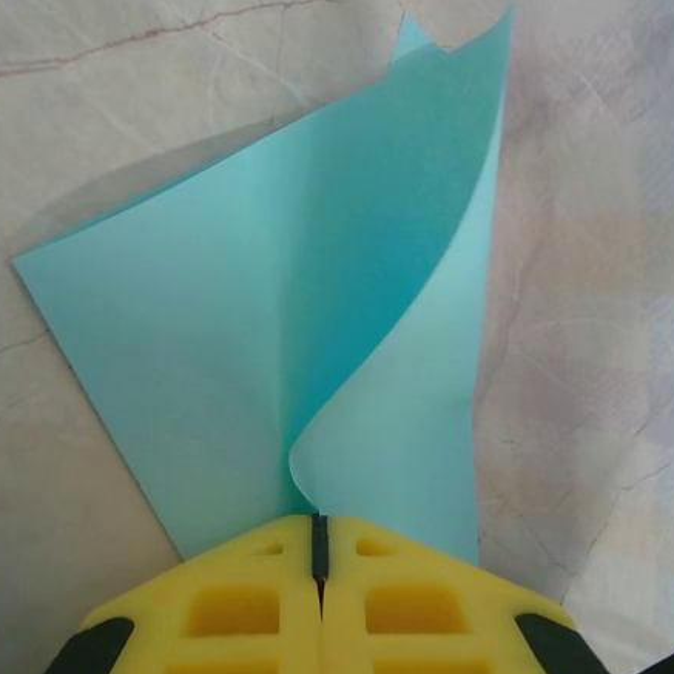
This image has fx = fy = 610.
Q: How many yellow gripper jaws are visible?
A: There are two yellow jaws.
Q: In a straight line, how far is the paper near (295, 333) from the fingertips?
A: 3.4 cm
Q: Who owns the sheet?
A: Can't tell from the photo.
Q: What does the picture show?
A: A yellow gripper with black parts is at the edge of a folded turquoise sheet lying on a pale, veined surface.
